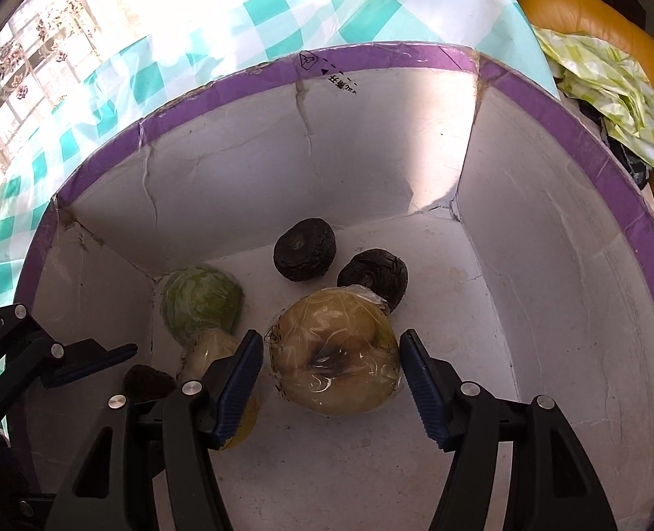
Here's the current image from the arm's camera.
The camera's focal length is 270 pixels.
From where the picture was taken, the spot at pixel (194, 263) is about 0.185 metres away.
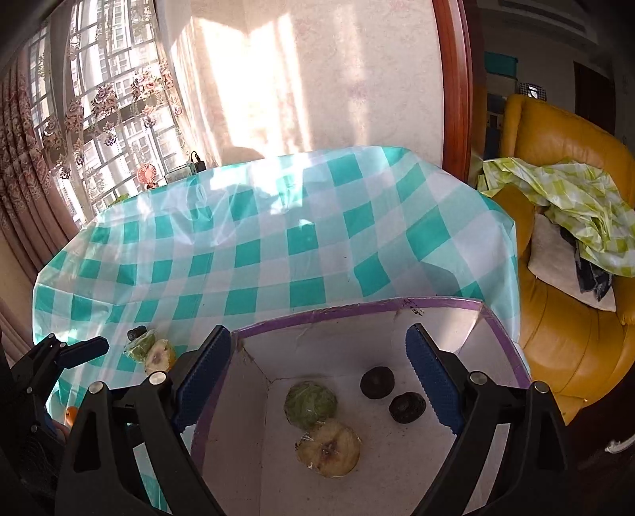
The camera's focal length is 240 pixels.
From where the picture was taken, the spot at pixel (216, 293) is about 0.411 metres away.
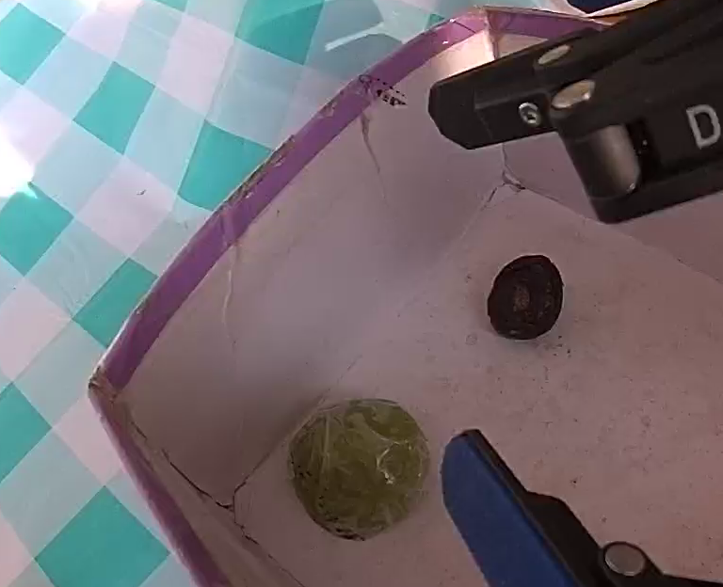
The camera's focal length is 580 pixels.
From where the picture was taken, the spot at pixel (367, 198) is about 0.254 metres away.
